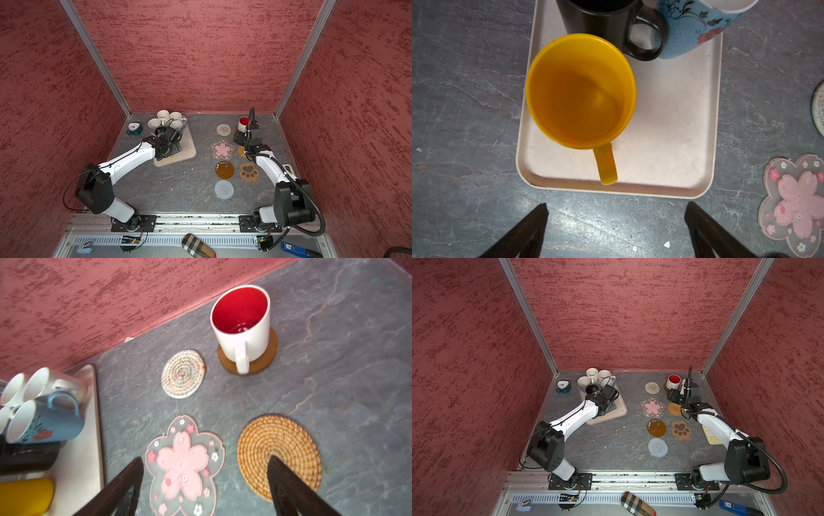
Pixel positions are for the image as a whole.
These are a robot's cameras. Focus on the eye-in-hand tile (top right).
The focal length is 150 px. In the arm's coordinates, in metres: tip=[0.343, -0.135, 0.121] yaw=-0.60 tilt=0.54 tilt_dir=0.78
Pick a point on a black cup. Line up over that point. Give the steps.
Black cup: at (601, 19)
Where the gripper would land: (605, 171)
Offset right in the image ≈ -0.009 m
Offset up in the image ≈ 0.134 m
Image right, in the arm's axes = (cos(yaw), sin(yaw)) = (cos(-0.60), sin(-0.60)) = (0.825, -0.565)
Image up, in the arm's axes = (-sin(yaw), cos(yaw)) = (0.565, 0.825)
Move = offset right · image right + offset up · image up = -0.009 · (0.825, -0.565) + 0.134 · (0.565, 0.825) = (0.068, 0.116) m
Goal = tip + move = (0.343, -0.135) + (0.068, 0.116) = (0.411, -0.019) m
Length of the move = √(0.068² + 0.116²) = 0.134 m
Lined up already (within 0.02 m)? 0.134 ≥ 0.02, so no
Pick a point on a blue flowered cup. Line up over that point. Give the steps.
Blue flowered cup: at (697, 27)
Where the gripper would land: (605, 171)
Offset right in the image ≈ 0.080 m
Offset up in the image ≈ 0.140 m
Image right, in the arm's axes = (cos(yaw), sin(yaw)) = (cos(-0.60), sin(-0.60)) = (0.825, -0.565)
Image up, in the arm's axes = (-sin(yaw), cos(yaw)) = (0.565, 0.825)
Move = offset right · image right + offset up · image up = 0.080 · (0.825, -0.565) + 0.140 · (0.565, 0.825) = (0.145, 0.070) m
Goal = tip + move = (0.343, -0.135) + (0.145, 0.070) = (0.488, -0.065) m
Length of the move = √(0.145² + 0.070²) = 0.161 m
Lined up already (within 0.02 m)? 0.161 ≥ 0.02, so no
